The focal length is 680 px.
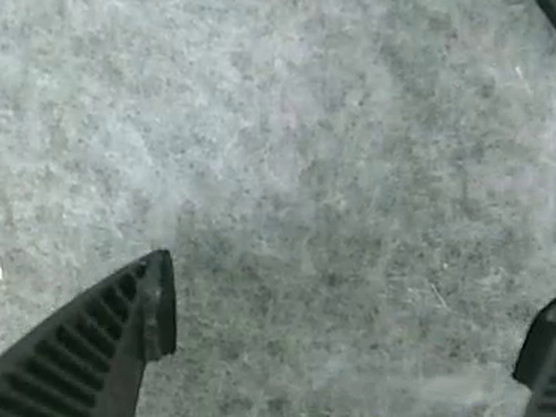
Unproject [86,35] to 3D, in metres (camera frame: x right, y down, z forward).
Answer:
(-0.038, -0.034, 0.131)

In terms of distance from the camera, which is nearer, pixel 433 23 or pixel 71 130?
pixel 71 130

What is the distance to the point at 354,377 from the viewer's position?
0.148m

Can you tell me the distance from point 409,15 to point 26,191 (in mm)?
89

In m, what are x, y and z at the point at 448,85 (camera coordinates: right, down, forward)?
(0.038, -0.027, 0.152)

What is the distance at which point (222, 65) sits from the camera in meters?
0.138

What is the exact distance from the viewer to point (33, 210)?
0.129 metres

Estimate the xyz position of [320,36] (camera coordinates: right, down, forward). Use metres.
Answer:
(0.009, -0.037, 0.144)

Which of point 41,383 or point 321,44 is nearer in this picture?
point 41,383

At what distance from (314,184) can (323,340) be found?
33 mm

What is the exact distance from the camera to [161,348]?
0.119m

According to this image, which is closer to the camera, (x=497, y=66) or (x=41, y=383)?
(x=41, y=383)

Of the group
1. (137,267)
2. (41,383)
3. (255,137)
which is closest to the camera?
(41,383)

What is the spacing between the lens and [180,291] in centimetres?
13.7

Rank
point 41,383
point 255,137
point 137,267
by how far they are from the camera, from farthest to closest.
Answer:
1. point 255,137
2. point 137,267
3. point 41,383

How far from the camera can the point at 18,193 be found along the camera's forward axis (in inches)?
5.04

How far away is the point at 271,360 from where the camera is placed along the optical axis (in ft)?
0.467

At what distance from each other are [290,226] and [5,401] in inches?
2.74

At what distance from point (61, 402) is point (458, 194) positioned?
0.097 meters

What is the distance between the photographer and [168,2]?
0.443 feet

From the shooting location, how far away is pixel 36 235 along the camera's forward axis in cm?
12.9
